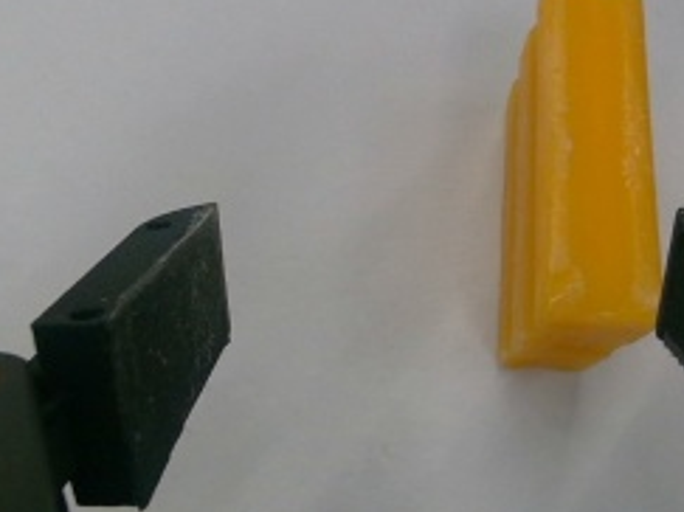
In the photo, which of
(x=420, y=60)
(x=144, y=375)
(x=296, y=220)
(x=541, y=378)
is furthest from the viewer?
(x=420, y=60)

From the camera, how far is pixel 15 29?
272 mm

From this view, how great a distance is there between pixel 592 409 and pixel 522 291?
0.056 metres

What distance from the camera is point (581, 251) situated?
14.2 cm

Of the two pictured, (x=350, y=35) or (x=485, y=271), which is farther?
(x=350, y=35)

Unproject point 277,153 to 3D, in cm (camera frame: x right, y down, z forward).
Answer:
(-2.4, -3.9, 23.8)

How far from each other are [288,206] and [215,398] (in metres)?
0.073

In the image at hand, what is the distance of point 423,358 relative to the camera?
204 millimetres

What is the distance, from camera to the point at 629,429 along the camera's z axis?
18.9 centimetres

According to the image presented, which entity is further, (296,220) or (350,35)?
(350,35)

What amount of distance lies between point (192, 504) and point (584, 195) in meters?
0.148

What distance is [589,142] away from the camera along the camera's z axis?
6.06 inches

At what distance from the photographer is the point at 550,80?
6.48 inches

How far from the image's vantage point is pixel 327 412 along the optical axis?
200 mm

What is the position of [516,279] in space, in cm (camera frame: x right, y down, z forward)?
(5.3, 0.7, 18.1)

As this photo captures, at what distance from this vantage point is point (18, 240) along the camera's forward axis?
0.234 meters

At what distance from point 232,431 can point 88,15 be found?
0.188 meters

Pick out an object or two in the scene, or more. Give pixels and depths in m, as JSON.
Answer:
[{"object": "block", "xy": [578, 158], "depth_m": 0.152}]
